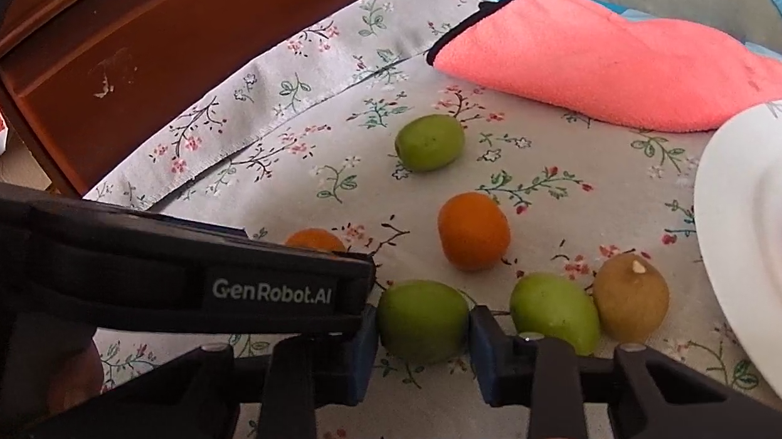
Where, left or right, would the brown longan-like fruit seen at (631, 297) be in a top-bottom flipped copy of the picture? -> Right.
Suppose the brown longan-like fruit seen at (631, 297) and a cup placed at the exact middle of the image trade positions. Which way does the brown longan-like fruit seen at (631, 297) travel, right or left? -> Left.
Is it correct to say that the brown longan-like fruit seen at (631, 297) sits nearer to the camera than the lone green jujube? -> Yes.
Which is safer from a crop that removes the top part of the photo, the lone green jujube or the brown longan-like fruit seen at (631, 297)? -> The brown longan-like fruit.
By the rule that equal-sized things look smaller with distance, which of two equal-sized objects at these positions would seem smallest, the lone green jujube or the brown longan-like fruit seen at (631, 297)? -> The lone green jujube.
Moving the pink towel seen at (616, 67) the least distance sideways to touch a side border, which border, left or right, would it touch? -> Right.
